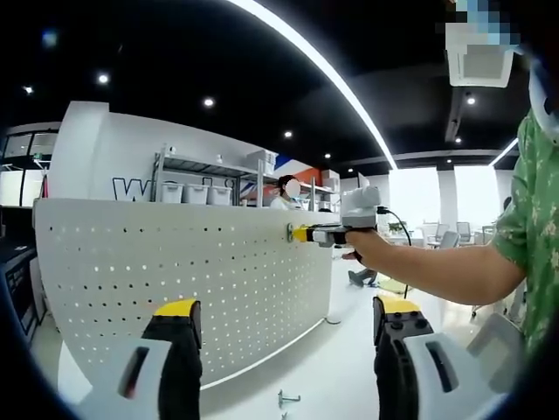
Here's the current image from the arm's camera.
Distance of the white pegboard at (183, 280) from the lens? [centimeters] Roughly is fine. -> 24 centimeters.
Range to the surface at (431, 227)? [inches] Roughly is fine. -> 165 inches.
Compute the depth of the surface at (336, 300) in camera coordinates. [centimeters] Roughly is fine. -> 71 centimeters.
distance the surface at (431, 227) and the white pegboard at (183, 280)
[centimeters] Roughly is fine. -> 603 centimeters.
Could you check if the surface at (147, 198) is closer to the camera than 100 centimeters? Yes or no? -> No.
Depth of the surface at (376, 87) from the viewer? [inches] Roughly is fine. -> 79 inches.
